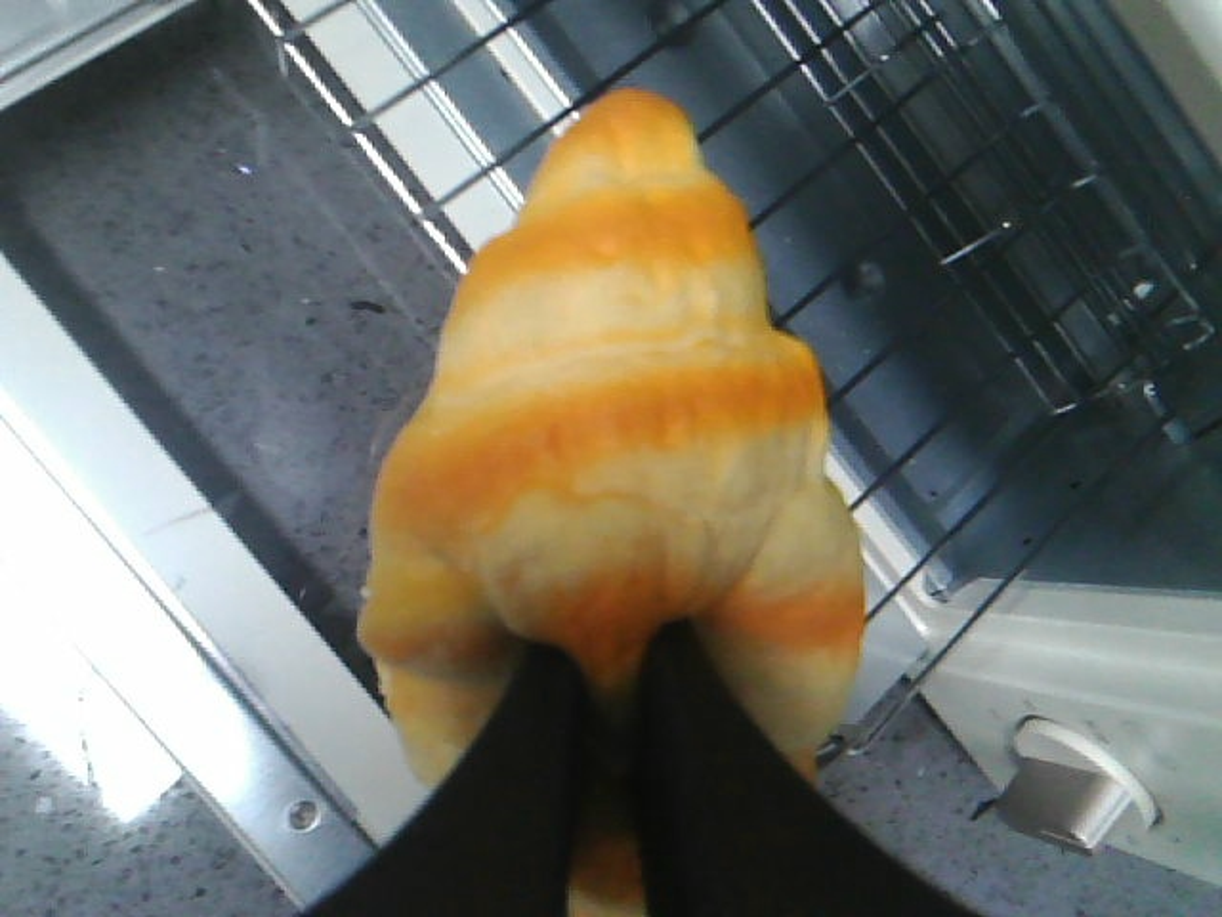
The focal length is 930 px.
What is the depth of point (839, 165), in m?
0.28
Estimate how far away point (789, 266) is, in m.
0.27
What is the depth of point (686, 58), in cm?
26.7
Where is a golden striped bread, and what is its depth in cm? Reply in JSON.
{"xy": [604, 472], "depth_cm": 10.6}
